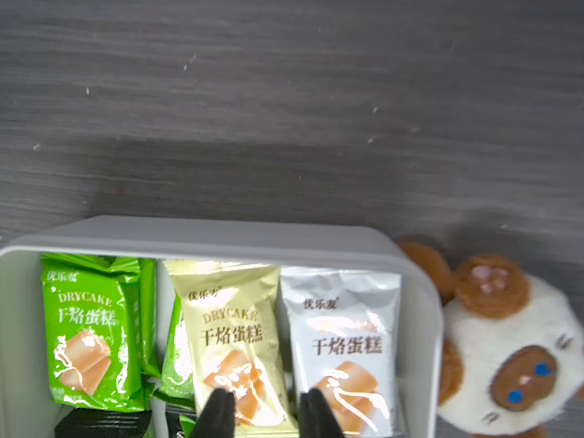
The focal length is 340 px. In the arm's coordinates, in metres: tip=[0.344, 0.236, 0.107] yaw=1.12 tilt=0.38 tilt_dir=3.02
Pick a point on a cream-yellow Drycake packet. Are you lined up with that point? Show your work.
Cream-yellow Drycake packet: at (228, 293)
Spot straight below the gripper: (297, 314)
Gap right in the picture ≈ -0.032 m
Gap up in the picture ≈ 0.008 m
Picture right, in the arm's axes = (cos(yaw), sin(yaw)) = (cos(1.12), sin(1.12)) = (0.436, 0.900)
Picture up, in the arm's axes = (-sin(yaw), cos(yaw)) = (-0.900, 0.436)
Move = gap right × picture right + gap up × picture up = -0.032 × (0.436, 0.900) + 0.008 × (-0.900, 0.436) = (-0.021, -0.025) m
Target = tip + move = (0.344, 0.236) + (-0.021, -0.025) = (0.323, 0.211) m
Length of the move = √((-0.021)² + (-0.025)²) = 0.033 m
Lined up (within 0.02 m)? 0.033 ≥ 0.02, so no
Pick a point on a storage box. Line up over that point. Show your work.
Storage box: at (23, 411)
Spot straight below the gripper: (297, 314)
Gap right in the picture ≈ -0.121 m
Gap up in the picture ≈ -0.041 m
Picture right, in the arm's axes = (cos(yaw), sin(yaw)) = (cos(1.12), sin(1.12)) = (0.436, 0.900)
Picture up, in the arm's axes = (-sin(yaw), cos(yaw)) = (-0.900, 0.436)
Move = gap right × picture right + gap up × picture up = -0.121 × (0.436, 0.900) + (-0.041) × (-0.900, 0.436) = (-0.016, -0.127) m
Target = tip + move = (0.344, 0.236) + (-0.016, -0.127) = (0.328, 0.109) m
Length of the move = √((-0.016)² + (-0.127)²) = 0.128 m
Lined up to begin with (within 0.02 m)? 0.128 ≥ 0.02, so no
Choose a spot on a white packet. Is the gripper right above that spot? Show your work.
White packet: at (339, 304)
Spot straight below the gripper: (297, 314)
Gap right in the picture ≈ 0.019 m
Gap up in the picture ≈ 0.005 m
Picture right, in the arm's axes = (cos(yaw), sin(yaw)) = (cos(1.12), sin(1.12)) = (0.436, 0.900)
Picture up, in the arm's axes = (-sin(yaw), cos(yaw)) = (-0.900, 0.436)
Move = gap right × picture right + gap up × picture up = 0.019 × (0.436, 0.900) + 0.005 × (-0.900, 0.436) = (0.004, 0.019) m
Target = tip + move = (0.344, 0.236) + (0.004, 0.019) = (0.348, 0.255) m
Length of the move = √(0.004² + 0.019²) = 0.019 m
Lined up (within 0.02 m)? 0.019 < 0.02, so yes
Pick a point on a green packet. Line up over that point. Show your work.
Green packet: at (91, 297)
Spot straight below the gripper: (297, 314)
Gap right in the picture ≈ -0.097 m
Gap up in the picture ≈ 0.004 m
Picture right, in the arm's axes = (cos(yaw), sin(yaw)) = (cos(1.12), sin(1.12)) = (0.436, 0.900)
Picture up, in the arm's axes = (-sin(yaw), cos(yaw)) = (-0.900, 0.436)
Move = gap right × picture right + gap up × picture up = -0.097 × (0.436, 0.900) + 0.004 × (-0.900, 0.436) = (-0.046, -0.086) m
Target = tip + move = (0.344, 0.236) + (-0.046, -0.086) = (0.298, 0.150) m
Length of the move = √((-0.046)² + (-0.086)²) = 0.098 m
Lined up to begin with (within 0.02 m)? 0.098 ≥ 0.02, so no
